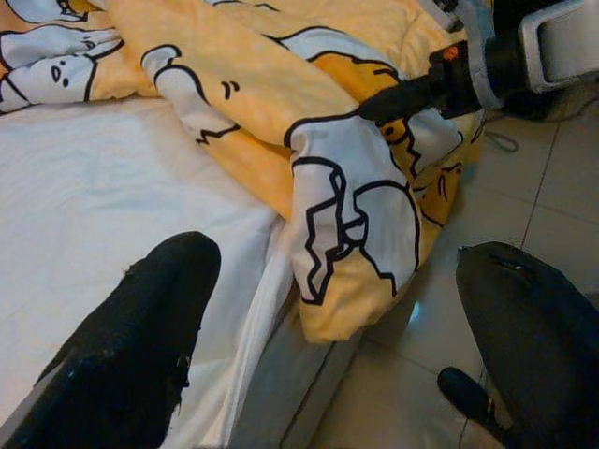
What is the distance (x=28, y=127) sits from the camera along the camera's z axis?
46.6 centimetres

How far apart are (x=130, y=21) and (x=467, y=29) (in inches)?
14.40

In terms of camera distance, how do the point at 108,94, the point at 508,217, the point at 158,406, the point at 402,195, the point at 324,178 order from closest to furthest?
the point at 158,406
the point at 324,178
the point at 402,195
the point at 108,94
the point at 508,217

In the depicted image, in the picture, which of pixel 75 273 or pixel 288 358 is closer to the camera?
pixel 75 273

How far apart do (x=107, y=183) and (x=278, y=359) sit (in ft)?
0.839

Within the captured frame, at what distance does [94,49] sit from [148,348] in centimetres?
54.0

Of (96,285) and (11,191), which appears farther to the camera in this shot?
(11,191)

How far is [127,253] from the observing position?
0.349 meters

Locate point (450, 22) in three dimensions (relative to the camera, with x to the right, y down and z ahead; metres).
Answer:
(0.106, -0.148, 0.275)

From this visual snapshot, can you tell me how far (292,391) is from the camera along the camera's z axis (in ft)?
1.576

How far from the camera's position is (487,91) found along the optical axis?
0.272 meters

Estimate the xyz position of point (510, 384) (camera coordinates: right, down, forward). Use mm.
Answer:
(41, 31, 76)

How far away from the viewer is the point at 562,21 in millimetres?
235

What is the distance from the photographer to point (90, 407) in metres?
0.056

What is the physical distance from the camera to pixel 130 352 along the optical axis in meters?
0.061

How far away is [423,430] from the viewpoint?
0.789 metres

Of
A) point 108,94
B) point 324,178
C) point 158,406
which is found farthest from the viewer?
point 108,94

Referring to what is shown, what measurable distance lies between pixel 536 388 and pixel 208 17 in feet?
1.537

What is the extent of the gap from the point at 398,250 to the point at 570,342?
0.316 meters

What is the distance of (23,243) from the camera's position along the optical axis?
0.368 meters

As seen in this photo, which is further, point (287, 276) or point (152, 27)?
point (152, 27)

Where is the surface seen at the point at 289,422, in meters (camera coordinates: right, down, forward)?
(-0.019, 0.269, 0.526)

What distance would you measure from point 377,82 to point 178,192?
0.798 feet
